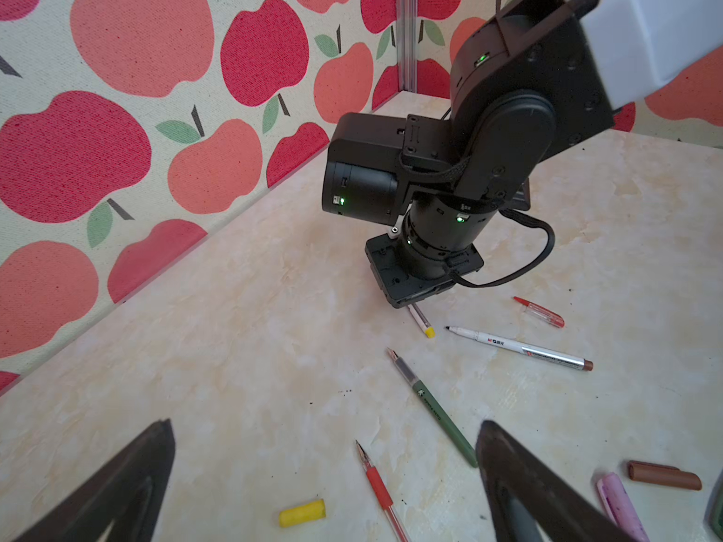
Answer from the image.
Q1. If a laser dot intended for the lilac pen at 617,504 fell on the dark green pen at 462,443, would the dot be off to the right or left of where it should be?
A: right
B: left
A1. B

Q2. Using a camera frame where z increases straight out from the lens, is the z value of the lilac pen at 617,504 larger than that of the red pen at 536,310?
A: no
B: yes
A2. A

Q3. To place a cup beside the dark green pen at 462,443 on the side away from the lilac pen at 617,504, should it go left or right of the dark green pen at 462,443 in the image?
A: left
B: right
A3. A

Q4. Is the left half of the image free of the red pen at 536,310?
A: no
B: yes
A4. B

Q5. Which direction, left or right, do you sweep the red pen at 536,310 to get it closer to the gripper, as the camera sees it?
A: left
B: right
A5. A

